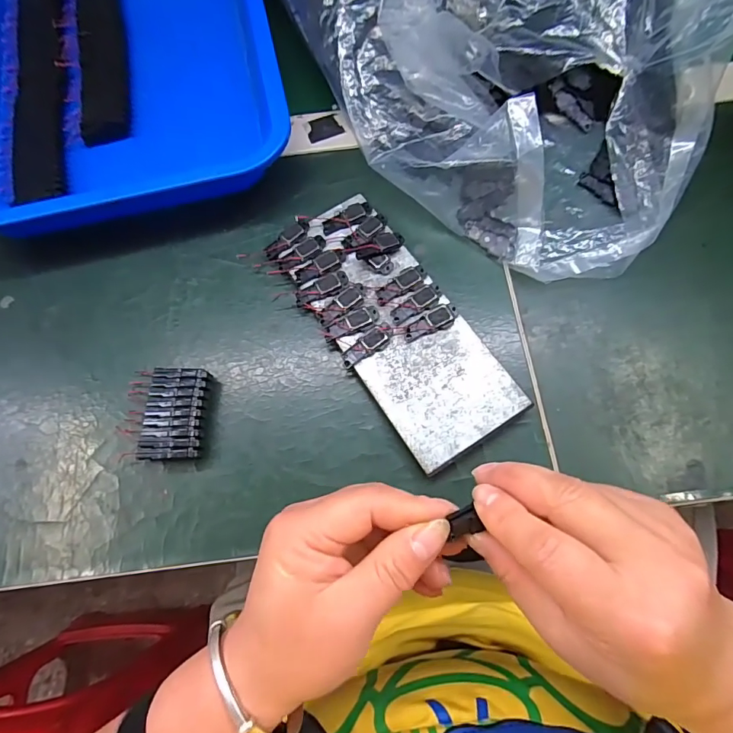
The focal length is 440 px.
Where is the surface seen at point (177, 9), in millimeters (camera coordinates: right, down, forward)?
(-166, -314, 390)

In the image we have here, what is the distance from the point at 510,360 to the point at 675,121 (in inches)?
7.93

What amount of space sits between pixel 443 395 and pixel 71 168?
333 millimetres

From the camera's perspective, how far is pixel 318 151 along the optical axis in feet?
1.18

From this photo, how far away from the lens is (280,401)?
0.962ft

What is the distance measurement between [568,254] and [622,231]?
1.62 inches

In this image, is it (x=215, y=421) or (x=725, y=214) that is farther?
(x=725, y=214)

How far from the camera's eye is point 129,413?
28.6cm

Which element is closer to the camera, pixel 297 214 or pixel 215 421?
pixel 215 421

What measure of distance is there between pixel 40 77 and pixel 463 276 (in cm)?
39.1

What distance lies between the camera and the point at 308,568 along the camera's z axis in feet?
0.59

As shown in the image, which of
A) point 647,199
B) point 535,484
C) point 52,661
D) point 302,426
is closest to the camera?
point 535,484

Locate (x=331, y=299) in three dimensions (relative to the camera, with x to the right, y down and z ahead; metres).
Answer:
(-0.024, -0.046, 0.303)

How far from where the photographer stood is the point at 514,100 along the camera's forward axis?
27.8 cm

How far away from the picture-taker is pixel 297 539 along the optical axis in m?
0.18

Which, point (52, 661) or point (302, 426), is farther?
point (52, 661)

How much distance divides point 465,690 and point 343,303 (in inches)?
9.63

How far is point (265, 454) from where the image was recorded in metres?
0.28

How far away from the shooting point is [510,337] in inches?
11.92

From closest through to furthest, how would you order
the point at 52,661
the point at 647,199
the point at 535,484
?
the point at 535,484 < the point at 647,199 < the point at 52,661

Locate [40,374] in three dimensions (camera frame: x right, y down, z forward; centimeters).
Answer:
(-22.1, 0.5, 30.2)

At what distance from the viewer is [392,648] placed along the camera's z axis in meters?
0.32

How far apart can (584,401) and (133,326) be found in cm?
30.9
